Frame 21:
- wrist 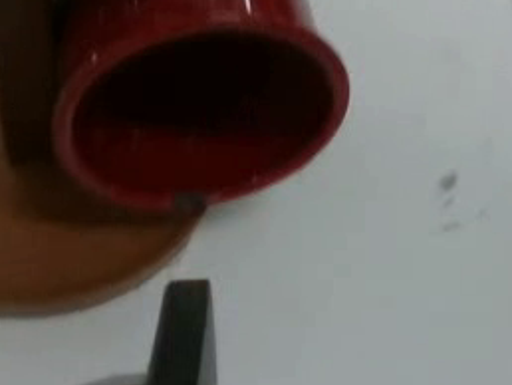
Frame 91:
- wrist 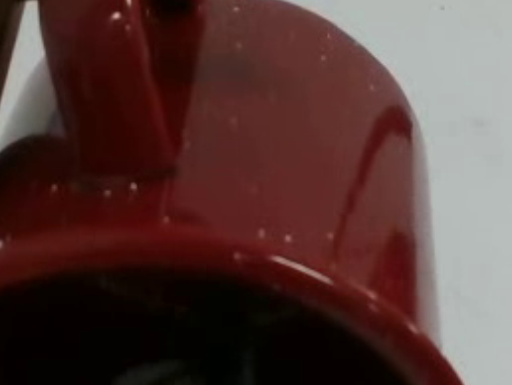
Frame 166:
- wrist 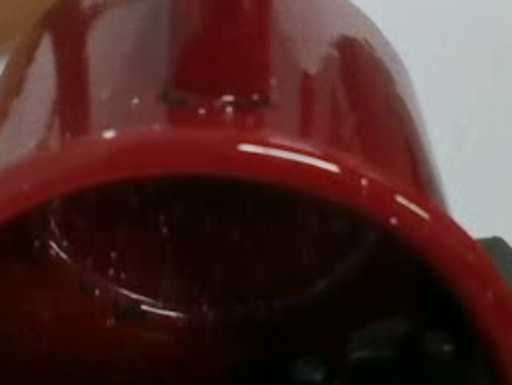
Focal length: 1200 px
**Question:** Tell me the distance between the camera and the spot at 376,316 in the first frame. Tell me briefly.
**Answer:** Somewhere near 0.454 m.

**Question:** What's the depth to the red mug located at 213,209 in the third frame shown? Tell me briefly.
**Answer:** Depth: 0.223 m.

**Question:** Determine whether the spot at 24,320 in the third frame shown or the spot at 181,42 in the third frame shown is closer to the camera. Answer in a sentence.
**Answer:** It looks like the spot at 181,42 in the third frame shown is nearer.

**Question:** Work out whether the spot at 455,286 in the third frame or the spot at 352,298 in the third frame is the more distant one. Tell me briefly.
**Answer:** It's the spot at 352,298 in the third frame.

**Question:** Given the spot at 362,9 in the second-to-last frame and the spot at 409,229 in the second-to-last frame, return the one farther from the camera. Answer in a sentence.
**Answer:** The spot at 362,9 in the second-to-last frame is the more distant one.

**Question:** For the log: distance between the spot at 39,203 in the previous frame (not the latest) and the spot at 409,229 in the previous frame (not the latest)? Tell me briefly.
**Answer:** approx 0.057 m

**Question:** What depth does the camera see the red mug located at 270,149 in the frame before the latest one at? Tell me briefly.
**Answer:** Close to 0.179 m.

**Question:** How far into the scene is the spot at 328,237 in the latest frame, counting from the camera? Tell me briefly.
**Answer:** Somewhere near 0.227 m.

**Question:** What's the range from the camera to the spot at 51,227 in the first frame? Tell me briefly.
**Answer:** 0.443 m, roughly.

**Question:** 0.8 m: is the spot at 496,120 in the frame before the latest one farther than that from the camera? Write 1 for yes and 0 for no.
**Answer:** 0

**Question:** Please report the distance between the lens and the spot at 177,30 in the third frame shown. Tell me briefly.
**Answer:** Around 0.141 m.

